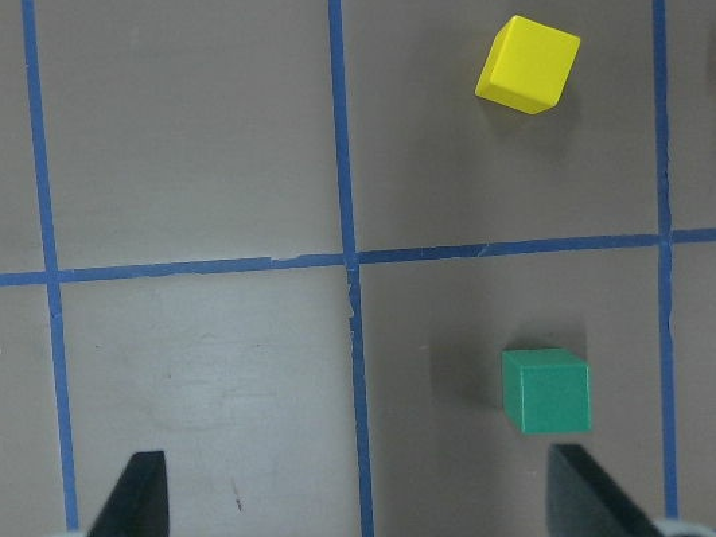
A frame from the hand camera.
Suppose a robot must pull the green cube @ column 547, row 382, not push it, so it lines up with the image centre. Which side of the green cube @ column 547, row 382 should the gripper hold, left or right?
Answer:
left
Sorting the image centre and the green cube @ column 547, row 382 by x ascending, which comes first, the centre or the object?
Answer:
the centre
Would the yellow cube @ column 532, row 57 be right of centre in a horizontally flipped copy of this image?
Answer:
no
